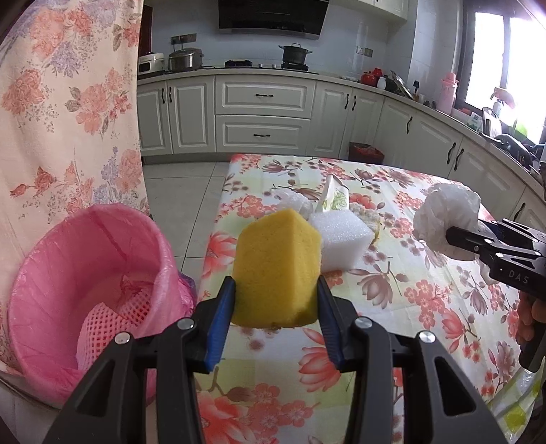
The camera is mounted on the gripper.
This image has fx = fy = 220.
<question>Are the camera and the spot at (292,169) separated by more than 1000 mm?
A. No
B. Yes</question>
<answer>A</answer>
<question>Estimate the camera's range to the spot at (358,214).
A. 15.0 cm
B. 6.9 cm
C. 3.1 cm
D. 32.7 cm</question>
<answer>D</answer>
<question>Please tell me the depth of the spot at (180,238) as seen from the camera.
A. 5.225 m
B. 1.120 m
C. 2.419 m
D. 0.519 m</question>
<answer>B</answer>
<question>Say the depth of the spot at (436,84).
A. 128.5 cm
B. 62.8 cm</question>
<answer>A</answer>
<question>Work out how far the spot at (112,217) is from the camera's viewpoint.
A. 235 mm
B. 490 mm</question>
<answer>A</answer>
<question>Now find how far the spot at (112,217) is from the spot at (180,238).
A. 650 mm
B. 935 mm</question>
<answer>B</answer>
